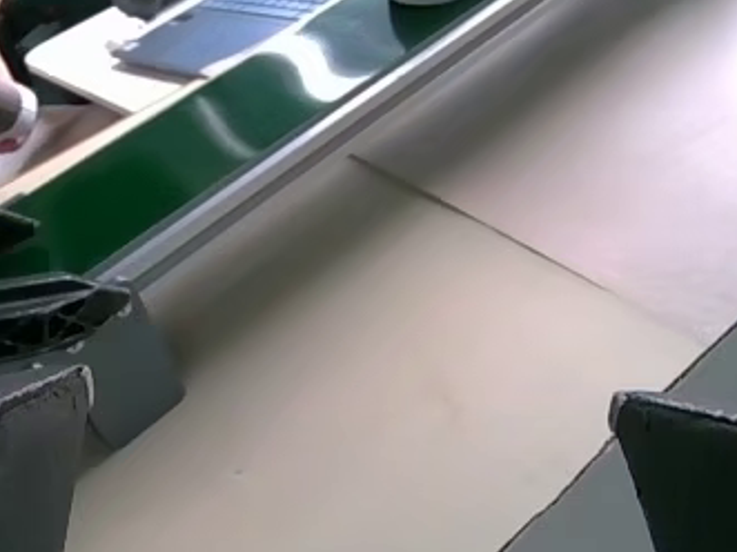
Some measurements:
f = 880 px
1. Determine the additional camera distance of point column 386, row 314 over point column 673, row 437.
From the viewpoint, point column 386, row 314 is farther than point column 673, row 437 by approximately 295 mm.
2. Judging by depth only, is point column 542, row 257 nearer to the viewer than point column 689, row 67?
yes
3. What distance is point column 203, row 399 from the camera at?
The camera is separated from point column 203, row 399 by 369 mm.
